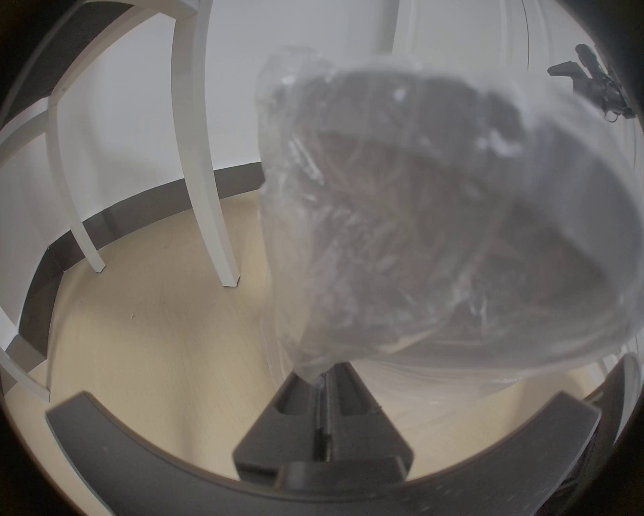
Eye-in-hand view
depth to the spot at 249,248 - 33cm
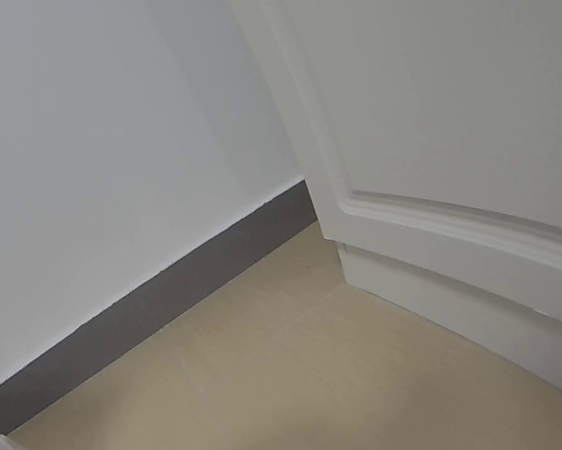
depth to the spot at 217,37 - 50cm
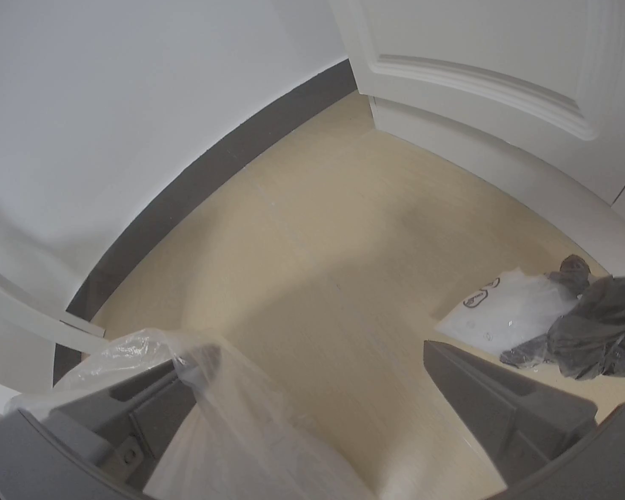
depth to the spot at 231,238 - 40cm
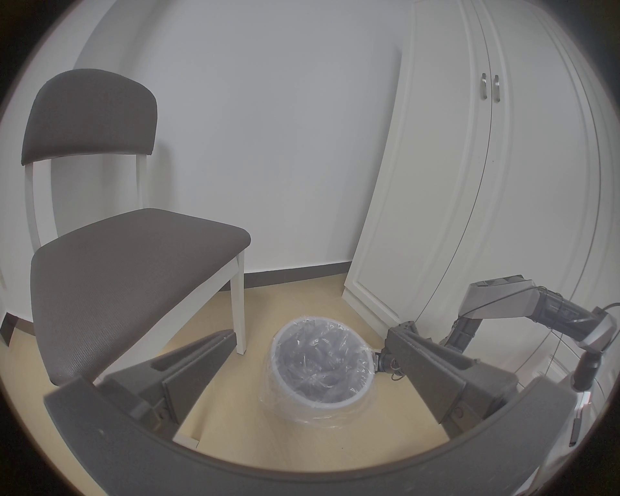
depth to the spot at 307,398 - 23cm
